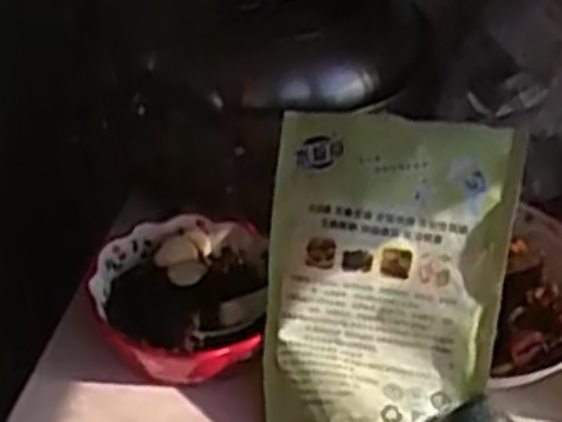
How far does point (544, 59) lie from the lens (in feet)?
2.698

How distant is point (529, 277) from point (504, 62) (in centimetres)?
17.4

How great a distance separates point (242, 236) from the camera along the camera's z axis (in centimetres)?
73.4

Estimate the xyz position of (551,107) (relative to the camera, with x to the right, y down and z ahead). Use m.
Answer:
(0.210, -0.080, 0.817)

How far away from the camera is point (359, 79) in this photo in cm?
74.7

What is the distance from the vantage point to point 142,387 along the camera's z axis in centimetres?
67.2

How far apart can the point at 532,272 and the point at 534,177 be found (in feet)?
0.305

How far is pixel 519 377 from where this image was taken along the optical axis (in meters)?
0.666

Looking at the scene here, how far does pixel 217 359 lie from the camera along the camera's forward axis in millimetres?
656

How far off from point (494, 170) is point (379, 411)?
16.2 centimetres

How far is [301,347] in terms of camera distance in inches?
25.57

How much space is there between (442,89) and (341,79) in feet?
0.365

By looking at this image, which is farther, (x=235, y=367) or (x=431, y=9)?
(x=431, y=9)

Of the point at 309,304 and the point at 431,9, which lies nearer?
the point at 309,304

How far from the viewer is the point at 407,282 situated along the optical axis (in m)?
0.650

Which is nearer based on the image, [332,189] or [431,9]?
[332,189]

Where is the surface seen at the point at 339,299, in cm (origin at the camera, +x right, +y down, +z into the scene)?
(3.6, 5.5, 65.0)

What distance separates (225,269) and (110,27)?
9.64 inches

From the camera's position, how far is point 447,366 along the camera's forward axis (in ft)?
2.103

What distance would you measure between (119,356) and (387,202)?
0.196 m

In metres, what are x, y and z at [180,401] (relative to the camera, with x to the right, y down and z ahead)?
(-0.064, 0.122, 0.666)
